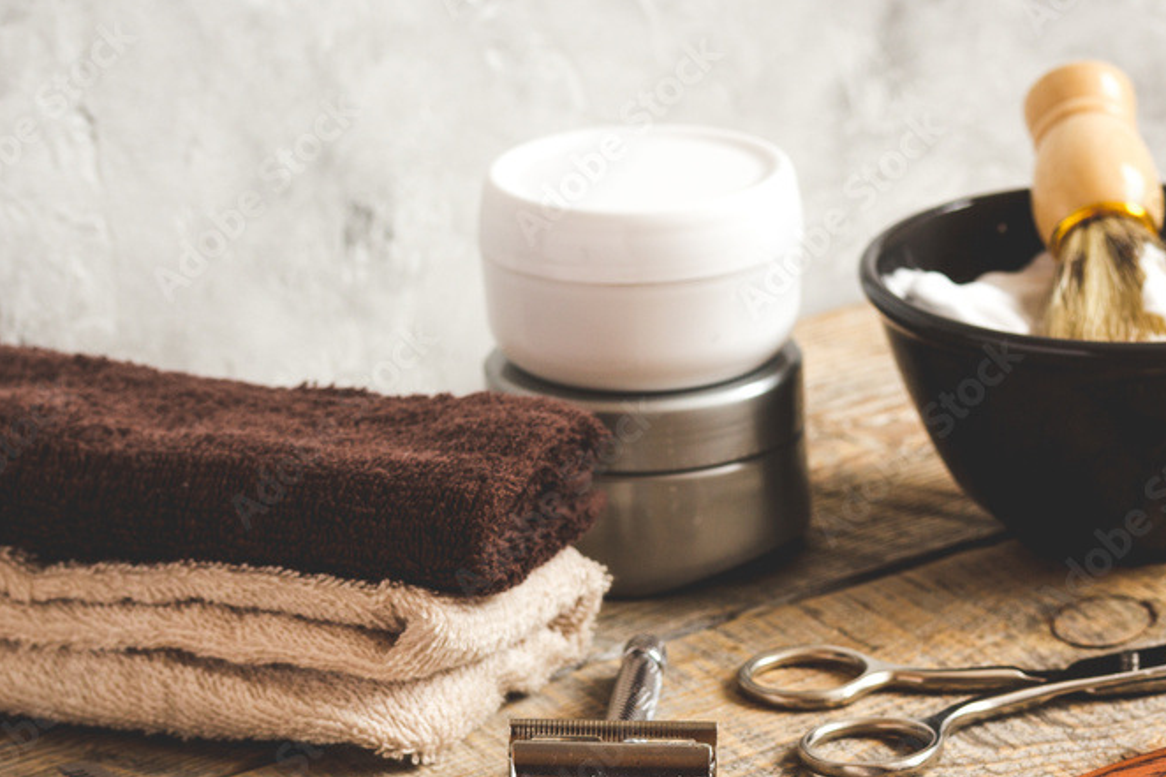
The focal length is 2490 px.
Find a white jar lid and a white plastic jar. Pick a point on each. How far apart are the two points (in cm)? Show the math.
White jar lid: at (640, 203), depth ≈ 57.8 cm
White plastic jar: at (640, 256), depth ≈ 56.9 cm
Offset in the image plane ≈ 1.3 cm
Depth offset = 57.8 − 56.9 = 0.9 cm
Total distance = √(offset in the image plane² + depth offset²) = √(1.3² + 0.9²) = 1.6 cm
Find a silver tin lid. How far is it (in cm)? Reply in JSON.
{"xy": [680, 416], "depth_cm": 58.9}
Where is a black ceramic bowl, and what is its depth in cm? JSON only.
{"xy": [1131, 404], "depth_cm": 56.3}
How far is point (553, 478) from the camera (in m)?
0.547
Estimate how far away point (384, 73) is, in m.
0.681
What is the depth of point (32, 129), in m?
0.629
